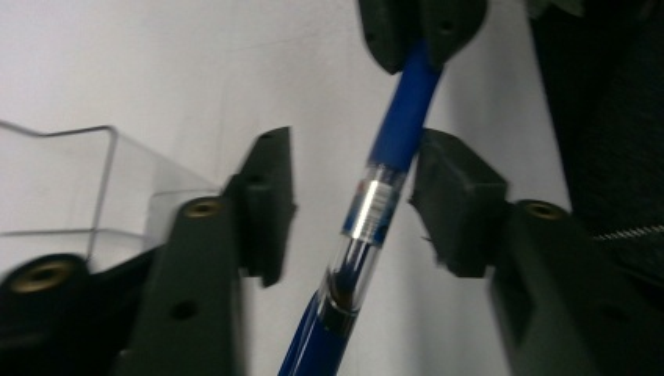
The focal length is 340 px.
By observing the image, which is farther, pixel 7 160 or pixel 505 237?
pixel 7 160

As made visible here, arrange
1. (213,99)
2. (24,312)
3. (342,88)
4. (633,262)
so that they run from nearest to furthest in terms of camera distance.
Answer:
(24,312) → (633,262) → (342,88) → (213,99)

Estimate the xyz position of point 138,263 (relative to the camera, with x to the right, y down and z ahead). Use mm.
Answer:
(-41, 16, 72)

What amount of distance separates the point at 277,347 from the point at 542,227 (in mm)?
156

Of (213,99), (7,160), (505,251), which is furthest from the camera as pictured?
(7,160)

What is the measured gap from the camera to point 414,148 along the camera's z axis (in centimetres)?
9.2

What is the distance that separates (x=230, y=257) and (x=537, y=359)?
0.058m

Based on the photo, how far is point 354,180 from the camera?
200 millimetres

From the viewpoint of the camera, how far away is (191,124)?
0.244m

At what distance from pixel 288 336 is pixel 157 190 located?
13.6 centimetres

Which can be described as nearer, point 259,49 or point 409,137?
point 409,137

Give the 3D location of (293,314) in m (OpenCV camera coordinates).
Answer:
(-0.021, 0.069, 0.186)

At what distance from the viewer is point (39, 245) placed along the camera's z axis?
24.8cm

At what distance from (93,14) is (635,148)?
1.392ft

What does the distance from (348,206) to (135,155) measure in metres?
0.167

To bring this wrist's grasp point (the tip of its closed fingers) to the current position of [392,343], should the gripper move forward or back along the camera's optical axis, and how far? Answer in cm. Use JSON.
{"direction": "forward", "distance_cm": 6.2}

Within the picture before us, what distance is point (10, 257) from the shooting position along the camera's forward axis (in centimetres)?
25.3

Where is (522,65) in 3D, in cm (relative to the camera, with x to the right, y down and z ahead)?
(11.0, -7.2, 19.6)

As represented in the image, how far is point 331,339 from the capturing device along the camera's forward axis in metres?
0.083

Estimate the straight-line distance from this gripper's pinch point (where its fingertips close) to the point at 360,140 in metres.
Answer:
0.103

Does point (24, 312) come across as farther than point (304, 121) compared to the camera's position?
No

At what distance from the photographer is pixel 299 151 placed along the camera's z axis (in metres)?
0.215

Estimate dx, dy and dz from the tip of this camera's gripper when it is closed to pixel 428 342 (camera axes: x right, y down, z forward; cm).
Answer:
(4.2, 8.0, 5.8)

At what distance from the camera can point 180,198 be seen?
22.8 cm

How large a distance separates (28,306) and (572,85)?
0.800 feet

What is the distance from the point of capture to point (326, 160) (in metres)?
0.209

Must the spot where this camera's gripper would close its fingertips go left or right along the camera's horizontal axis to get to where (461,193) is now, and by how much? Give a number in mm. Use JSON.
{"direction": "right", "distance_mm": 25}
